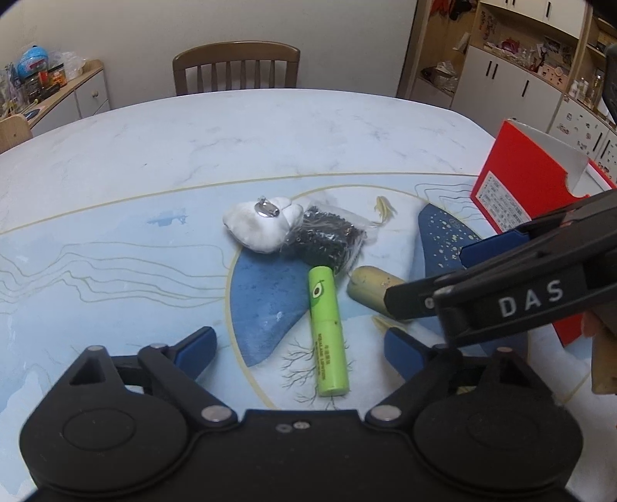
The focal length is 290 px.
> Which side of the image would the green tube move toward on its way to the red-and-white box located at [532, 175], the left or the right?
Right.
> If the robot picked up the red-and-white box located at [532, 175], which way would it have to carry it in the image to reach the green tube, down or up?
Down.
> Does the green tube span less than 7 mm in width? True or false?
False.
